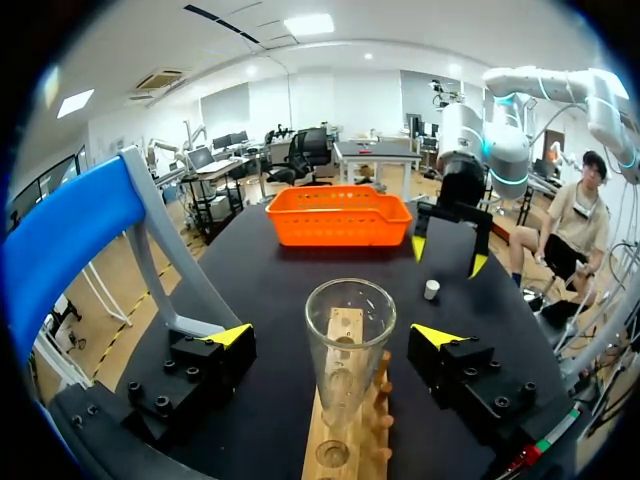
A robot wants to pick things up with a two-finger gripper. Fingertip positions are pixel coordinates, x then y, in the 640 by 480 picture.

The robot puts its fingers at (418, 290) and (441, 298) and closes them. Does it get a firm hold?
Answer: Yes

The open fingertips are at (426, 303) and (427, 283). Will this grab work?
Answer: Yes

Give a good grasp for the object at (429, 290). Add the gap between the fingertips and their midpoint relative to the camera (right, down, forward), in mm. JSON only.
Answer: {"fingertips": [[418, 289], [441, 297]], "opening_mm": 41, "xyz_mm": [160, 70, 308]}

